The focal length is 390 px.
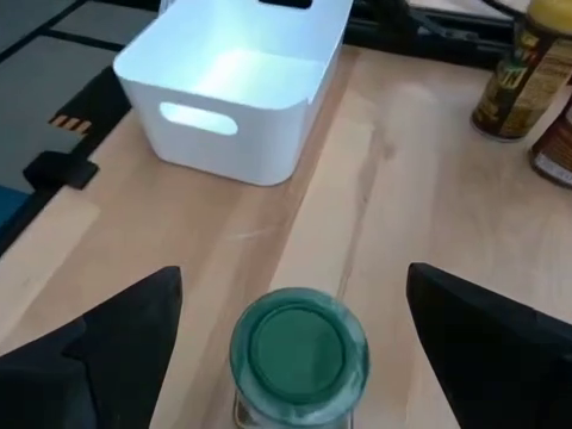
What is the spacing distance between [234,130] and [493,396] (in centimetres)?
22.0

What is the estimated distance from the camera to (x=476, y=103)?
374 mm

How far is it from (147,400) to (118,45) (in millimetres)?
2148

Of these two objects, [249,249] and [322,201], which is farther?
[322,201]

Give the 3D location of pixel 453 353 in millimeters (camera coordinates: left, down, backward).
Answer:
(-36, 30, -86)

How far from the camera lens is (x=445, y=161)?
0.33 m

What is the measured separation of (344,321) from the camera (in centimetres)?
12.5

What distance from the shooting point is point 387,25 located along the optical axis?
410 millimetres

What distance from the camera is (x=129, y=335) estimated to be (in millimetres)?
69

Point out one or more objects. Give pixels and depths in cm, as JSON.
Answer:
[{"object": "green lid", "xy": [298, 355], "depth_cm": 11.7}]

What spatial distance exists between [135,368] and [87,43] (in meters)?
2.23

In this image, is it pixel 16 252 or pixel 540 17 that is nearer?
pixel 16 252

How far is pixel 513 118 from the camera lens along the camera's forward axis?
326 millimetres

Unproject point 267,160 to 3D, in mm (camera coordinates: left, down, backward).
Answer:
(14, -38, -274)

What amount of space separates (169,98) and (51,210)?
128mm

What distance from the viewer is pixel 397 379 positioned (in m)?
0.22

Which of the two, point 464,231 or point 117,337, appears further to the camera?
point 464,231

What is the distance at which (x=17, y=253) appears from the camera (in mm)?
254
